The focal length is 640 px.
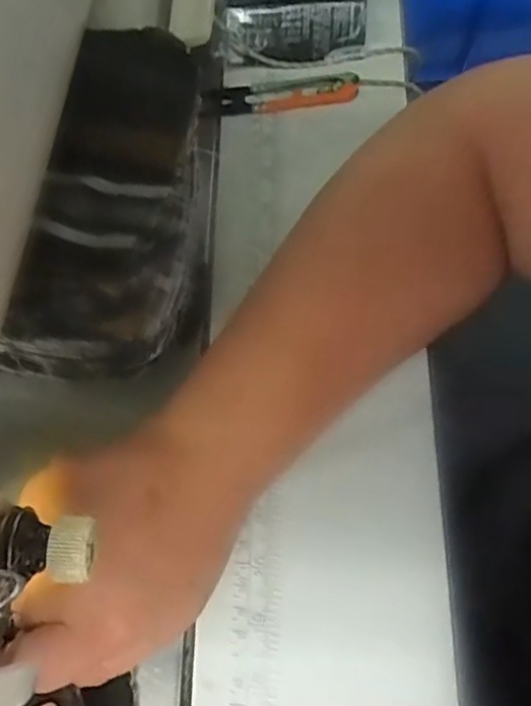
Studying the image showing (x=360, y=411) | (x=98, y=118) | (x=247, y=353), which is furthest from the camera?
(x=360, y=411)

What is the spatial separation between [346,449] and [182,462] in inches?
3.53

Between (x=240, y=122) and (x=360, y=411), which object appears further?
(x=240, y=122)

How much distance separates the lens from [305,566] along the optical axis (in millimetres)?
308

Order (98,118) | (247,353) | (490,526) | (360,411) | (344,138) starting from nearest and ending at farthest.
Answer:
(98,118), (247,353), (360,411), (344,138), (490,526)

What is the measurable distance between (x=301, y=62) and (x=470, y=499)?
1.012ft

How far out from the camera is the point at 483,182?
0.29 m

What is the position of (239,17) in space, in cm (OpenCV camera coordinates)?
(-1.7, -20.6, 38.8)

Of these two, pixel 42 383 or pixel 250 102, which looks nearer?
pixel 42 383

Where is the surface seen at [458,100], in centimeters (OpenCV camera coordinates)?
(8.8, -11.6, 30.1)

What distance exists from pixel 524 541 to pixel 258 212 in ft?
0.91

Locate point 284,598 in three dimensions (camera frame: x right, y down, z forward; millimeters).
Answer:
(8, 115, 302)

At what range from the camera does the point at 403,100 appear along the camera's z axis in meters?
0.40

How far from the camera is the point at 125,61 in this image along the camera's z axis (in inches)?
10.47

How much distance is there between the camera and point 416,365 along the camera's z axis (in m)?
0.33

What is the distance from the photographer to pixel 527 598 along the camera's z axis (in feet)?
1.46

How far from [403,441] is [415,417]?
0.01 metres

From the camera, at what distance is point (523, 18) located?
0.70 meters

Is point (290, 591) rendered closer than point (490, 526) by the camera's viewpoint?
Yes

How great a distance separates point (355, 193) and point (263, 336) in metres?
0.08

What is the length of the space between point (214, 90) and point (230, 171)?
2.30 inches

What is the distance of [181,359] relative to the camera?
0.34m

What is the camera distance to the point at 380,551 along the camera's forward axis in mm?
310
